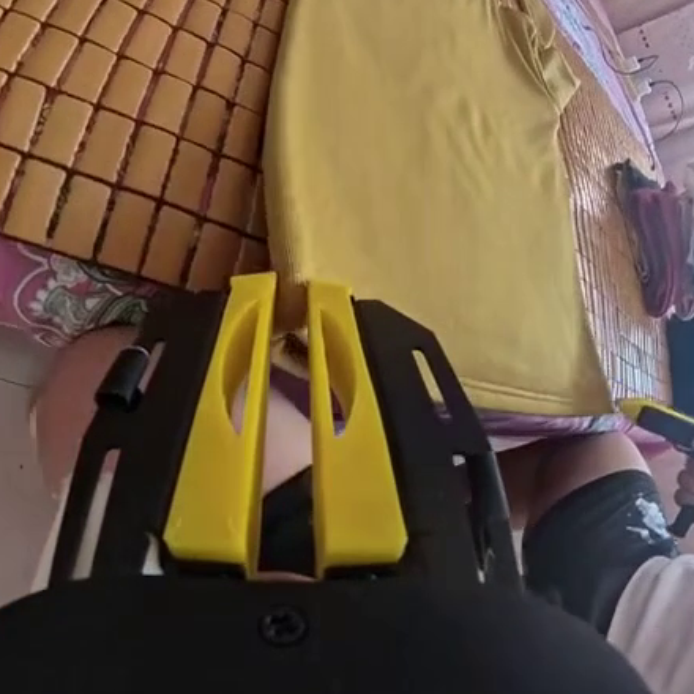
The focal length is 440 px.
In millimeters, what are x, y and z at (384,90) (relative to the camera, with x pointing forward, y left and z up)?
(340, -36, 219)

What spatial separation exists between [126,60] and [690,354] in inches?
47.40

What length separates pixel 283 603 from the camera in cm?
5.4

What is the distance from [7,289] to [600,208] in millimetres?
850

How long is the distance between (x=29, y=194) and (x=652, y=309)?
1025mm

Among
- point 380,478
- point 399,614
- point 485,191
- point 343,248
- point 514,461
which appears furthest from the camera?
point 514,461

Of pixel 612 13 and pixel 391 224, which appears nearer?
pixel 391 224

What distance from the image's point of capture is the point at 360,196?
30.6cm

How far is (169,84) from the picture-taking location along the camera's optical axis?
220 millimetres

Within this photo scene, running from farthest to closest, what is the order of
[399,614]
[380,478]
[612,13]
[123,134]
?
1. [612,13]
2. [123,134]
3. [380,478]
4. [399,614]

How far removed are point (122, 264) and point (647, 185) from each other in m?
1.015

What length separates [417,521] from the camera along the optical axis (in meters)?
0.070

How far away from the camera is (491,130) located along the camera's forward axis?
454mm

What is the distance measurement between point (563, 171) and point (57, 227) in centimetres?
63.6

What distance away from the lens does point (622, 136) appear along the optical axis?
38.73 inches

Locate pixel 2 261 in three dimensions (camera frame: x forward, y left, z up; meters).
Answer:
(0.182, 0.179, 0.039)

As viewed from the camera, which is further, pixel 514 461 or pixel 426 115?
pixel 514 461

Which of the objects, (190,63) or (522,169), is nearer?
(190,63)

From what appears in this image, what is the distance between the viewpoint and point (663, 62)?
1.581m

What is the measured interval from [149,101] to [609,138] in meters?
1.065

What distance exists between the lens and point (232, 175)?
0.805 ft

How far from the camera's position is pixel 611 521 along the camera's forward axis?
1.718ft

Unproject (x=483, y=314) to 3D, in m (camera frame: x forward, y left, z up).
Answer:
(0.394, -0.125, 0.027)
